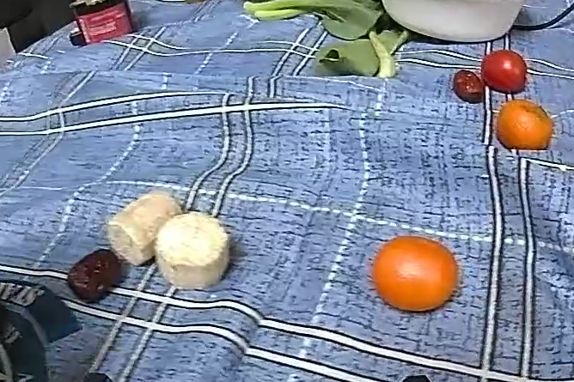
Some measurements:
To reach the red tomato located at (502, 69) in this image, which way should the orange located at (412, 269) go vertically?
up
Which way, up or down in the image, would the white bowl located at (473, 15) have to slide to end up at the orange located at (412, 269)?
down
To reach the red tomato located at (502, 69), which way would the orange located at (412, 269) need to slide across the image, right or left?
right
